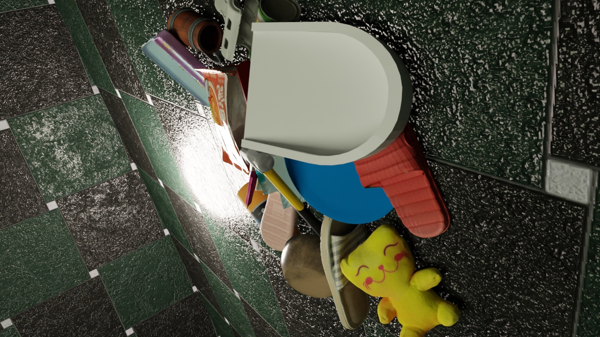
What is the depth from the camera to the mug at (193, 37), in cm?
94.5
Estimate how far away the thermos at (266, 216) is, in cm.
110.6
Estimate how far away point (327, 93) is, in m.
0.57
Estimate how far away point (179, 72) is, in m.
0.99
